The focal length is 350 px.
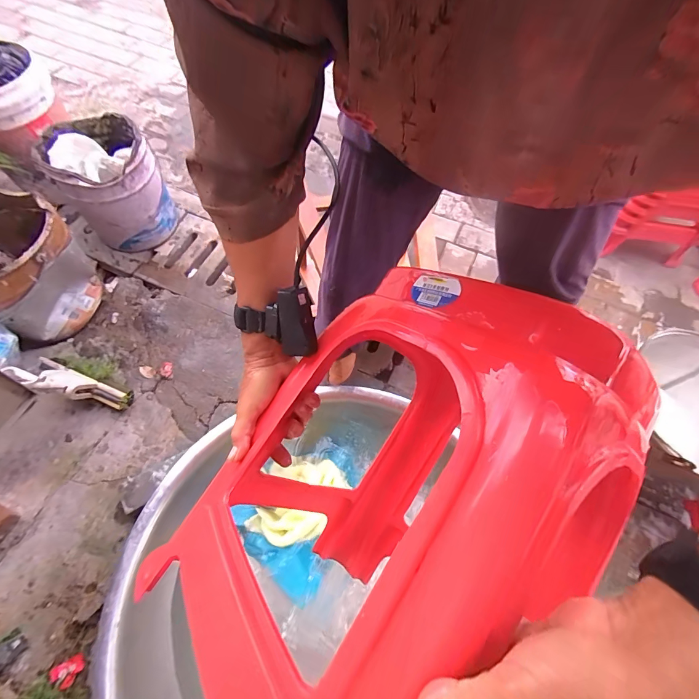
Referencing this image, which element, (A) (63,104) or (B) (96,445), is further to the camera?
(A) (63,104)

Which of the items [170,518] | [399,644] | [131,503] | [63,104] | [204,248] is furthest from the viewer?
[63,104]

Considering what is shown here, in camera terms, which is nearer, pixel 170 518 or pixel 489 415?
pixel 489 415

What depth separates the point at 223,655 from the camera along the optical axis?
0.828ft

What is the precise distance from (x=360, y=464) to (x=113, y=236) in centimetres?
103.6

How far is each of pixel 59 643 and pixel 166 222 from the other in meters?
1.129

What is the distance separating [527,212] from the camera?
548mm

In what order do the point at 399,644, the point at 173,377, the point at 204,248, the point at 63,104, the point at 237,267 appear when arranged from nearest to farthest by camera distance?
1. the point at 399,644
2. the point at 237,267
3. the point at 173,377
4. the point at 204,248
5. the point at 63,104

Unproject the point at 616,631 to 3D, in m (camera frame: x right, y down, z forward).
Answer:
(0.126, 0.133, 0.167)

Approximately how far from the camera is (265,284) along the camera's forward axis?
0.368 meters

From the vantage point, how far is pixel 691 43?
0.158 m

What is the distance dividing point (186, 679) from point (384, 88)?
0.918 m

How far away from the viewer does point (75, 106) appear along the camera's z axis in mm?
1486

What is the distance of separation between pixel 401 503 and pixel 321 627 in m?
0.299

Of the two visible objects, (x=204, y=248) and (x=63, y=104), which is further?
(x=63, y=104)

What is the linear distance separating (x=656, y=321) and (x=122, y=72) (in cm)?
248.3

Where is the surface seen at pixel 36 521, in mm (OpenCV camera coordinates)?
(-710, 391, 805)

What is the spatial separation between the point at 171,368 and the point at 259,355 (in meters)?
0.779

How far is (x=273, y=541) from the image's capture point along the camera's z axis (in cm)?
72.1

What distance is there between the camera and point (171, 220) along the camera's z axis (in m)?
1.225

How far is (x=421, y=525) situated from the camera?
0.220m

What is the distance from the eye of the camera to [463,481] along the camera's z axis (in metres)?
0.221

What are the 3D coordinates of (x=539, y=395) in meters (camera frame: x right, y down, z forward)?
(0.121, 0.029, 0.226)
